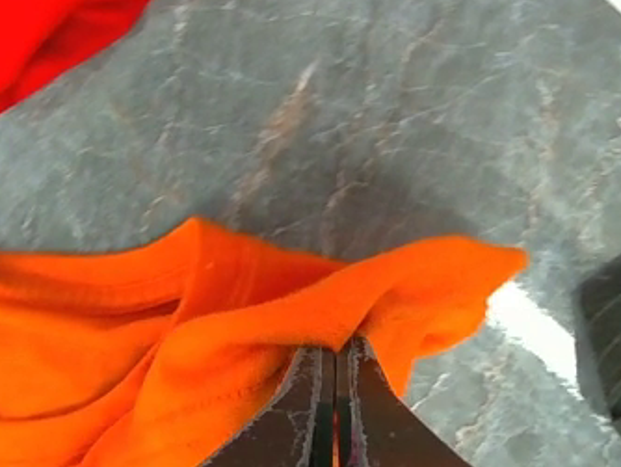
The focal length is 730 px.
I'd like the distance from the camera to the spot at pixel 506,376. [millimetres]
260 mm
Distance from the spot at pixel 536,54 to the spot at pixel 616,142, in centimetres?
4.2 cm
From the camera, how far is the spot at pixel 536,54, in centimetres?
25.4 cm
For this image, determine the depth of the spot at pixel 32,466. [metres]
0.271 m
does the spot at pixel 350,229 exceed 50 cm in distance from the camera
No
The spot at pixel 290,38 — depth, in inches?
10.3 in
